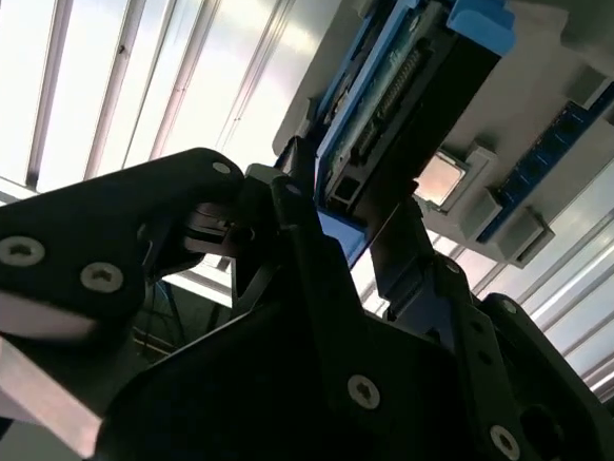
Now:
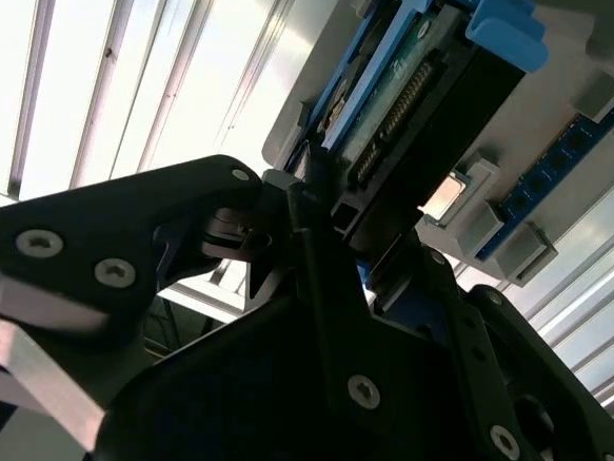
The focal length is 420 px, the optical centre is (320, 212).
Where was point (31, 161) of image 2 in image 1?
[48, 154]
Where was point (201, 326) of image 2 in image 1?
[208, 316]
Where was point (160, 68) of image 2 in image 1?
[171, 63]
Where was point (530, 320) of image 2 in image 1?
[527, 302]
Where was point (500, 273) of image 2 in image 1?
[500, 256]
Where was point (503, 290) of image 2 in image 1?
[501, 271]
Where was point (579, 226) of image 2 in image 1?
[573, 210]
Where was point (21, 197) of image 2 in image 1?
[39, 189]
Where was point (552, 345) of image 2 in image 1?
[549, 327]
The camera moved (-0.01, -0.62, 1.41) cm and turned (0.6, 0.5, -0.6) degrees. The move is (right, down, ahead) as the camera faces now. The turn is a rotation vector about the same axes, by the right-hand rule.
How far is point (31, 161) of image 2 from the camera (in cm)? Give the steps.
Match in image 1: (48, 154)
Lens distortion: small
Corrected for the turn = (48, 154) rotated by (-0.6, -0.5, 0.6) degrees = (44, 155)
Parallax in x = 44 − 31 = 13 px
Pixels from centre = 44 − 320 = -276 px
Depth = (focal length × move right − pixels from centre × move ahead) ÷ parallax = (420 × (-0.01) − (-276) × 1.41) ÷ 13 = (-4.2 − (-389.16)) ÷ 13 = 384.96 ÷ 13 = 29.6 cm
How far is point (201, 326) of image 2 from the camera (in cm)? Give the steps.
Match in image 1: (208, 316)
Lens distortion: small
Corrected for the turn = (208, 316) rotated by (-0.6, -0.5, 0.6) degrees = (203, 320)
Parallax in y = 320 − 326 = -6 px, too small to triangulate
Depth ≈ 144.7 cm
